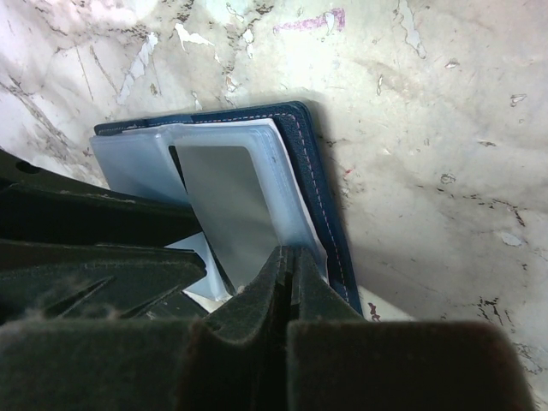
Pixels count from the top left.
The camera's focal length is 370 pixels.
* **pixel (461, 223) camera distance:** 102 mm
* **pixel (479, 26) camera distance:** 78 mm
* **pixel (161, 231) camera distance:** 187 mm
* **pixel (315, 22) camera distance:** 105 mm
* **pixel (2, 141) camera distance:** 400 mm
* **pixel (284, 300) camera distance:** 94 mm
